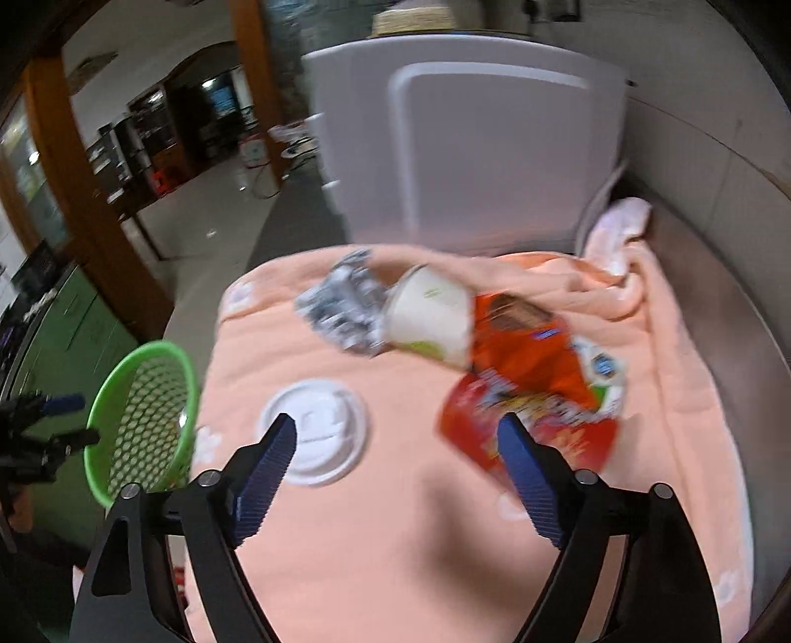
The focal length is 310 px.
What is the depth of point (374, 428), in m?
0.22
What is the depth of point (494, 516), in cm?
17.2
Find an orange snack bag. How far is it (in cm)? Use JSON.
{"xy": [529, 341], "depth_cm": 15.0}
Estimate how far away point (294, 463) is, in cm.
19.8
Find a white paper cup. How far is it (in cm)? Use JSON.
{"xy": [430, 321], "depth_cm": 21.8}
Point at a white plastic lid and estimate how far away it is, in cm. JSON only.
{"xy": [316, 435], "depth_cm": 20.7}
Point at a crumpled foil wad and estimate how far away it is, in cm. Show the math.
Pixel: (341, 306)
Endpoints: (327, 274), (386, 342)
Apparent span = √((386 − 327)² + (342 − 274)²) = 90 px
Real span ≈ 7.8 cm
Distance = focal length × real span ÷ apparent span = 310 × 7.8 ÷ 90 = 26.9 cm
